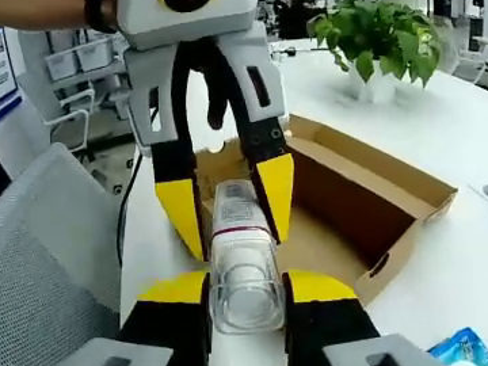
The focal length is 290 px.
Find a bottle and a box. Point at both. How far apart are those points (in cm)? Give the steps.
Bottle: at (247, 294), depth ~ 8.7 cm
Box: at (361, 208), depth ~ 31.4 cm
Offset across the image ~ 13.6 cm
Depth offset = 31.4 - 8.7 = 22.7 cm
Straight-line distance = sqrt(offset across the image**2 + depth offset**2) = sqrt(13.6**2 + 22.7**2) = 26.5 cm
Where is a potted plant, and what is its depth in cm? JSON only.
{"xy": [376, 41], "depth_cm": 60.7}
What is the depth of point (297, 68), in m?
1.12
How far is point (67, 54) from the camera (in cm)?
203.8
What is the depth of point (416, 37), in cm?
55.6
